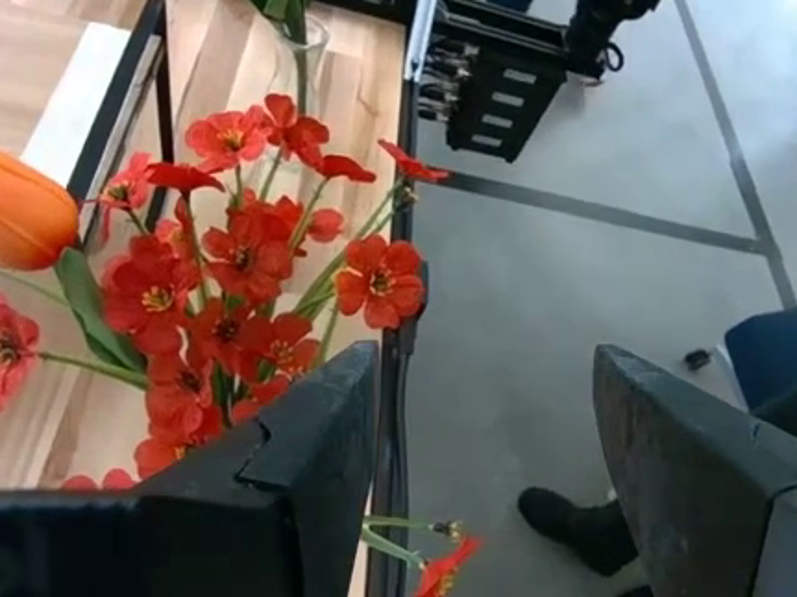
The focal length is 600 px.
Specify the displacement of the fingertips to the orange tulip, resolved along the gripper's left-right, up-down and forward-back axes. I need it in m. A rough figure will do.
left: 0.14 m, up: 0.01 m and forward: 0.08 m
